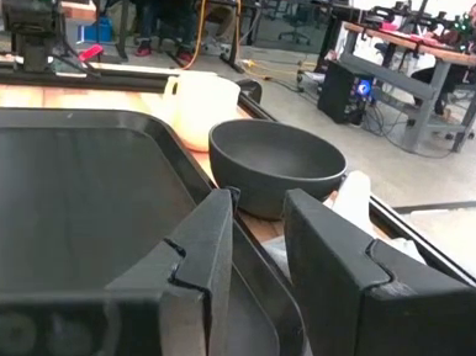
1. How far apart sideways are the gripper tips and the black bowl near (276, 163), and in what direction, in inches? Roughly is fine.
2 inches right
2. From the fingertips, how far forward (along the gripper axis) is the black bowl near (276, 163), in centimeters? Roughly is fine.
36 centimeters
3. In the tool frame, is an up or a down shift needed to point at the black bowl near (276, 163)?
down
